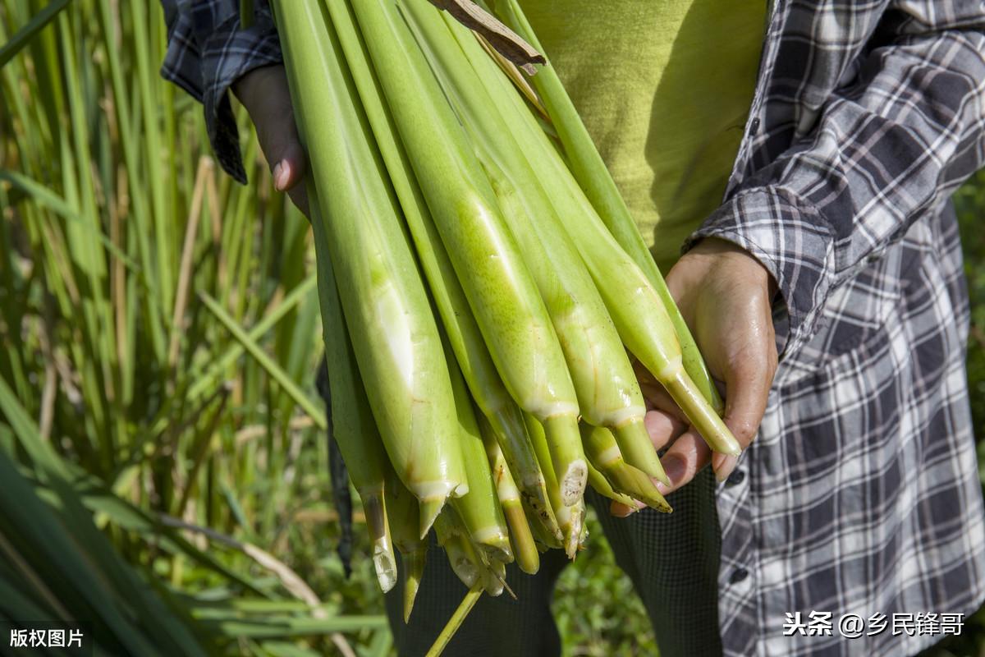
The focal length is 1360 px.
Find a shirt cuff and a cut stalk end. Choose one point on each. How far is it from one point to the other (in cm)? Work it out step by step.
Shirt cuff: pixel (780, 254), depth ≈ 96.6 cm
Cut stalk end: pixel (566, 456), depth ≈ 80.2 cm
Difference across the image ≈ 20.6 cm
Depth difference = 96.6 − 80.2 = 16.4 cm
Total distance = √(difference across the image² + depth difference²) = √(20.6² + 16.4²) = 26.3 cm
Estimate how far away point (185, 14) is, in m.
1.141
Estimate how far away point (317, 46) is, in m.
0.892
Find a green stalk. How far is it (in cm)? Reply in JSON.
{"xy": [542, 243], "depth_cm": 85.1}
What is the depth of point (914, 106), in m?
1.026
